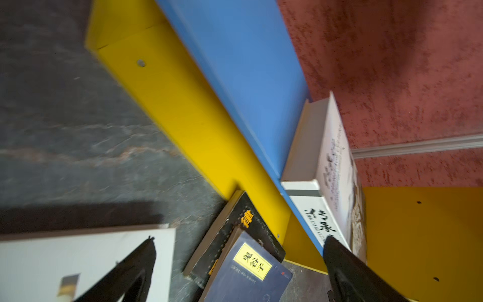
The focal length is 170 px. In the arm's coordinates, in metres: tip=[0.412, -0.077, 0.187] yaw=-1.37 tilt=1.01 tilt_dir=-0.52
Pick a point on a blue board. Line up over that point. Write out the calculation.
Blue board: pixel (234, 35)
Where the gripper would land: (134, 217)
Error right in the picture ≈ 0.025 m
Error up in the picture ≈ 0.171 m
Picture right, in the arm's axes = (cos(yaw), sin(yaw)) = (cos(-1.37), sin(-1.37)) = (0.199, -0.980)
Picture up, in the arm's axes = (-sin(yaw), cos(yaw)) = (0.980, 0.199)
Move = error right * picture right + error up * picture up = 0.025 * (0.199, -0.980) + 0.171 * (0.980, 0.199) = (0.173, 0.010) m
New position = tip + move = (0.412, -0.077) + (0.173, 0.010) = (0.585, -0.067) m
Distance to move = sqrt(0.173^2 + 0.010^2) = 0.173 m
Lined up before moving (within 0.02 m)? 0.173 >= 0.02, so no
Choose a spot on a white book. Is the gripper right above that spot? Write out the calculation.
White book: pixel (317, 179)
Where the gripper would land: (134, 217)
Error right in the picture ≈ 0.112 m
Error up in the picture ≈ 0.039 m
Picture right, in the arm's axes = (cos(yaw), sin(yaw)) = (cos(-1.37), sin(-1.37)) = (0.199, -0.980)
Picture up, in the arm's axes = (-sin(yaw), cos(yaw)) = (0.980, 0.199)
Move = error right * picture right + error up * picture up = 0.112 * (0.199, -0.980) + 0.039 * (0.980, 0.199) = (0.061, -0.102) m
New position = tip + move = (0.412, -0.077) + (0.061, -0.102) = (0.473, -0.179) m
Distance to move = sqrt(0.061^2 + (-0.102)^2) = 0.119 m
Lined up (within 0.02 m)? 0.119 >= 0.02, so no
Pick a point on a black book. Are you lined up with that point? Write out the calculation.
Black book: pixel (239, 213)
Where the gripper would land: (134, 217)
Error right in the picture ≈ 0.160 m
Error up in the picture ≈ -0.006 m (measured in the arm's xy plane; from this camera angle, the point appears above the landing spot)
Picture right, in the arm's axes = (cos(yaw), sin(yaw)) = (cos(-1.37), sin(-1.37)) = (0.199, -0.980)
Picture up, in the arm's axes = (-sin(yaw), cos(yaw)) = (0.980, 0.199)
Move = error right * picture right + error up * picture up = 0.160 * (0.199, -0.980) + (-0.006) * (0.980, 0.199) = (0.026, -0.158) m
New position = tip + move = (0.412, -0.077) + (0.026, -0.158) = (0.438, -0.235) m
Distance to move = sqrt(0.026^2 + (-0.158)^2) = 0.160 m
Lined up (within 0.02 m)? 0.160 >= 0.02, so no
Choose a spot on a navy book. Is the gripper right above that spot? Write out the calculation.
Navy book: pixel (249, 276)
Where the gripper would land: (134, 217)
Error right in the picture ≈ 0.185 m
Error up in the picture ≈ -0.107 m
Picture right, in the arm's axes = (cos(yaw), sin(yaw)) = (cos(-1.37), sin(-1.37)) = (0.199, -0.980)
Picture up, in the arm's axes = (-sin(yaw), cos(yaw)) = (0.980, 0.199)
Move = error right * picture right + error up * picture up = 0.185 * (0.199, -0.980) + (-0.107) * (0.980, 0.199) = (-0.068, -0.203) m
New position = tip + move = (0.412, -0.077) + (-0.068, -0.203) = (0.344, -0.280) m
Distance to move = sqrt((-0.068)^2 + (-0.203)^2) = 0.214 m
Lined up (within 0.02 m)? 0.214 >= 0.02, so no
